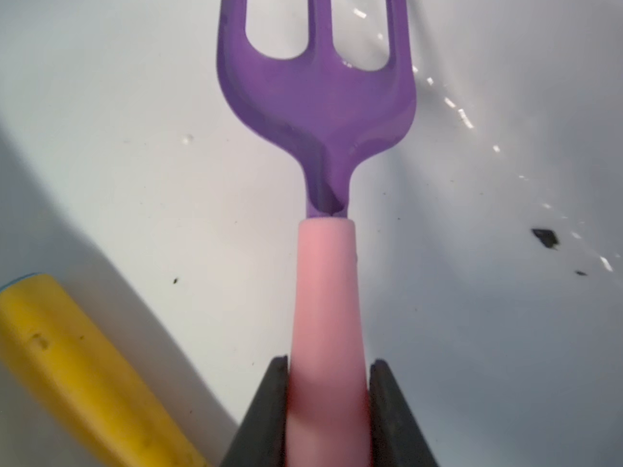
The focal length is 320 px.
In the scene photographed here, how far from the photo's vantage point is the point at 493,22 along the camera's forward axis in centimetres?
11.4

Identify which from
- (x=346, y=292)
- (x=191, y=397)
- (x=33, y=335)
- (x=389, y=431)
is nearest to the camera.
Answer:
(x=389, y=431)

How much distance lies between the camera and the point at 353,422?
75 millimetres

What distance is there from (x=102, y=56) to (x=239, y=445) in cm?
15.8

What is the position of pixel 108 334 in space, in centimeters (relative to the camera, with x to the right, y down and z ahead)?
(-7.9, 3.6, 12.9)

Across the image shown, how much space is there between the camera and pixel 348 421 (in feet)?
0.245

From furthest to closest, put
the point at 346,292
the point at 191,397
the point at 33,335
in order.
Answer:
the point at 191,397
the point at 33,335
the point at 346,292

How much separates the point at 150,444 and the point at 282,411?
2.48 inches

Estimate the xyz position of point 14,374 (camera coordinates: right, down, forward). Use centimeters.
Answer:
(-9.6, 4.2, 10.9)

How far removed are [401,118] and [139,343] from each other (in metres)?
0.127

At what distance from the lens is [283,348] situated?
13.3cm

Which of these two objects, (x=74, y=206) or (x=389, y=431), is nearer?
(x=389, y=431)

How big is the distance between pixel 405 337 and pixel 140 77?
0.158 metres

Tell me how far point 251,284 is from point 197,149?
0.060 metres

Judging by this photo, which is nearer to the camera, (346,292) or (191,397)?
(346,292)

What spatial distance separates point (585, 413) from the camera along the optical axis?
0.134 metres

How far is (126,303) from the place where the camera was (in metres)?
0.131

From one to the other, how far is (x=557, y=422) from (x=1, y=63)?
265mm

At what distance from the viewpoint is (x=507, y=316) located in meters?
0.138

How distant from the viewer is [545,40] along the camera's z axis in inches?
4.25

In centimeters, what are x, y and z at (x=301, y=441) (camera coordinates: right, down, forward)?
(-0.2, 4.2, 7.4)

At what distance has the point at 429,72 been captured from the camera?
141 mm

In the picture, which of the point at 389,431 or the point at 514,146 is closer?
the point at 389,431
